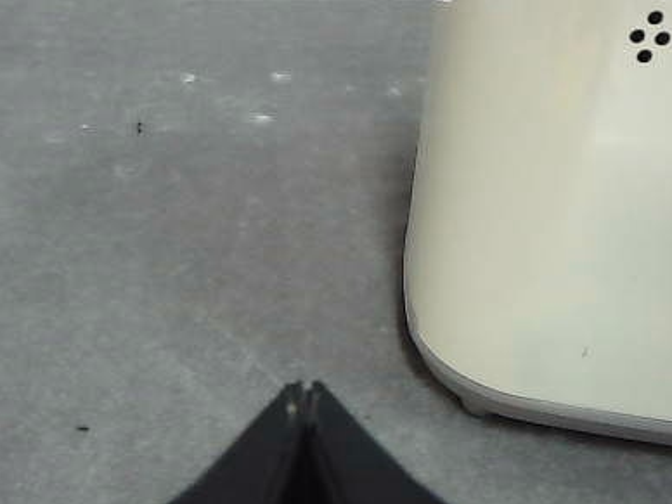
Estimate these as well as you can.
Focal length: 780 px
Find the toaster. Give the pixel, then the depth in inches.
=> [639, 161], 8.2 in
